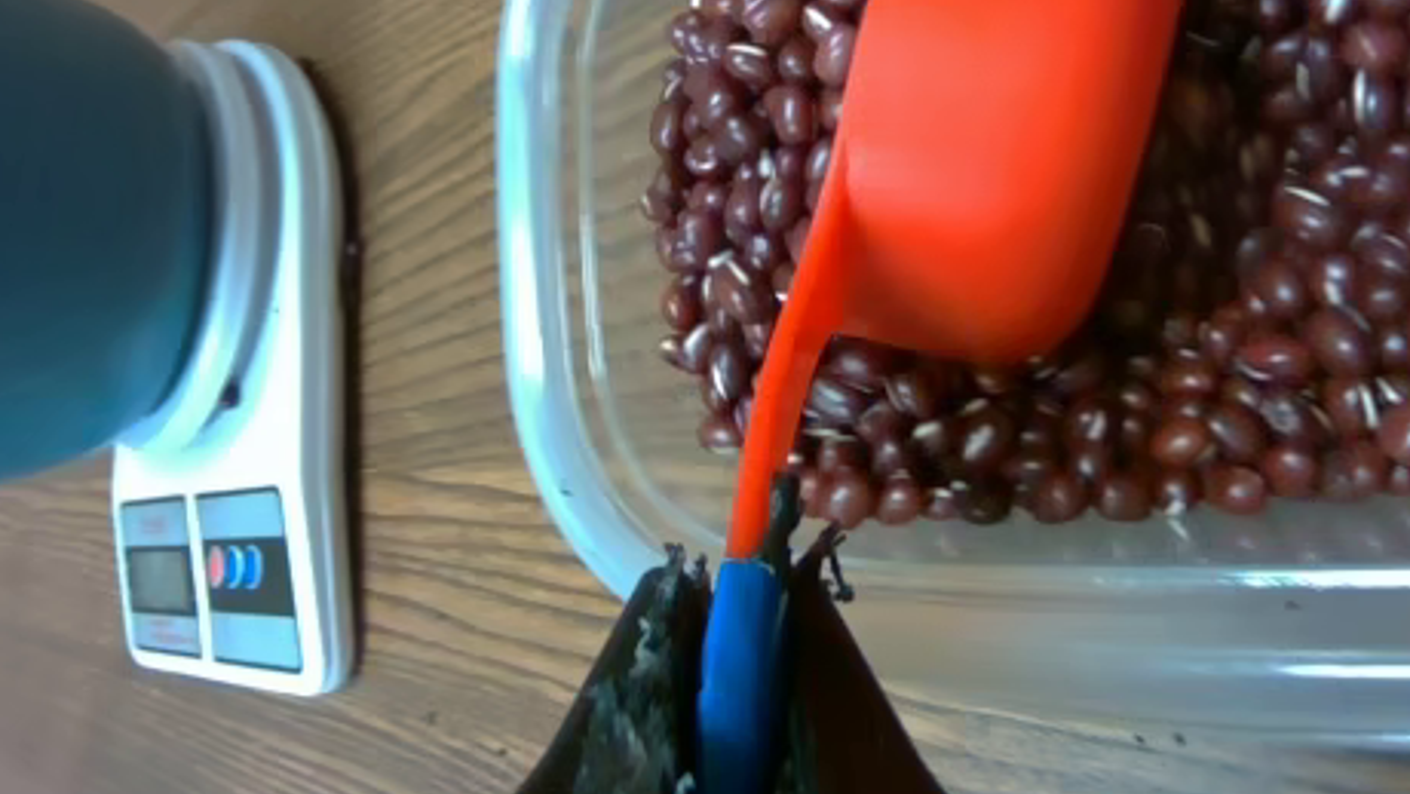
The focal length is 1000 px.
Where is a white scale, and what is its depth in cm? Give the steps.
Location: (228, 488)
Opposite edges: (220, 43), (235, 680)
Size in the image = √((235 - 220)² + (680 - 43)²) = 637 px
Real size ≈ 20.9 cm
Distance from the camera = focal length × real size / size in the image = 1000 × 20.9 / 637 = 32.8 cm
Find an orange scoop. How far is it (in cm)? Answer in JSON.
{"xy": [1019, 29], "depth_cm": 10.0}
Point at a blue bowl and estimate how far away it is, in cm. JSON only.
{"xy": [38, 167], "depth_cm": 25.2}
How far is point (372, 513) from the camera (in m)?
0.303
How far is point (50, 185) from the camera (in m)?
0.255
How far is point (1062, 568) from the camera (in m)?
0.163
